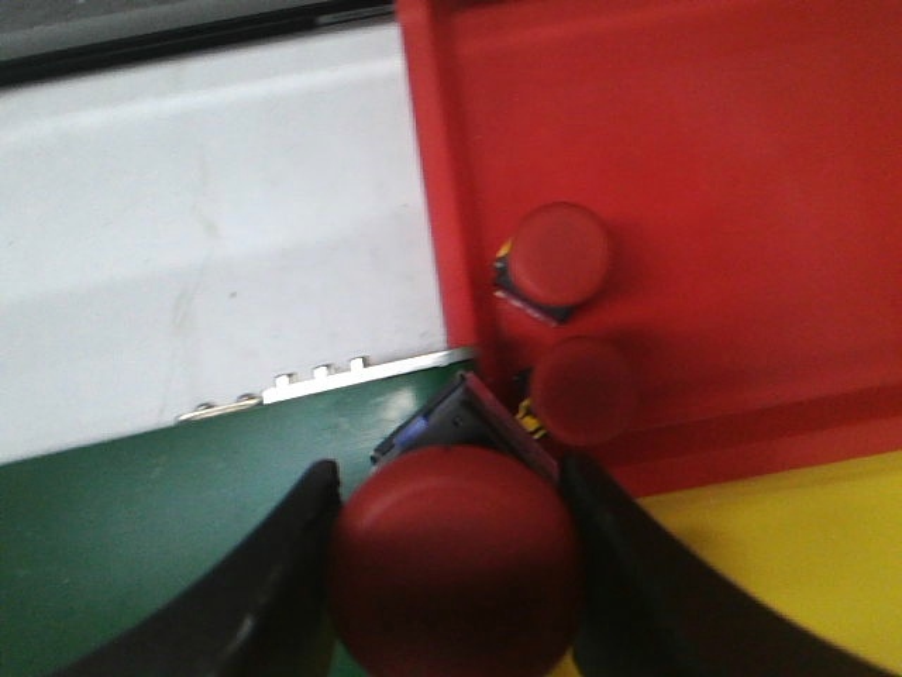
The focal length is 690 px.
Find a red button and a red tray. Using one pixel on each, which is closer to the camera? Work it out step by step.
Red button: pixel (558, 260), depth: about 24.4 cm
Red tray: pixel (727, 130), depth: about 32.4 cm
Comparison: 24.4 < 32.4
Closer: red button
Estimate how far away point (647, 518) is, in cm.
9.2
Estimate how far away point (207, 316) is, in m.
0.325
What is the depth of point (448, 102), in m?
0.316
